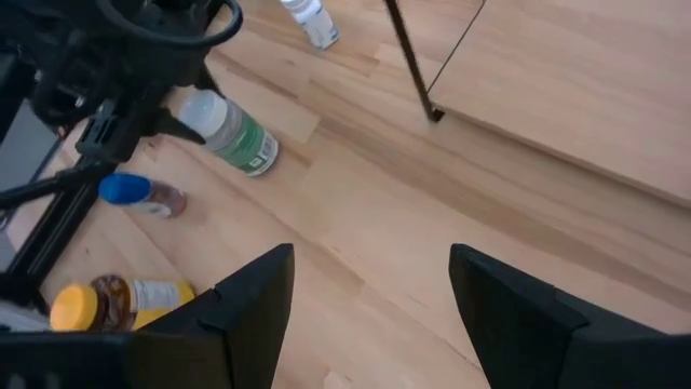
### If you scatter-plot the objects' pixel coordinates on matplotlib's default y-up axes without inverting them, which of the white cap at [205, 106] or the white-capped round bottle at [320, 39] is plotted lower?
the white-capped round bottle

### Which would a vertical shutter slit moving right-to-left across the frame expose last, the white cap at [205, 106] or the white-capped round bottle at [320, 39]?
the white cap

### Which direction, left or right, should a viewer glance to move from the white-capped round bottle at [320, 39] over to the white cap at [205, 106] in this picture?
left

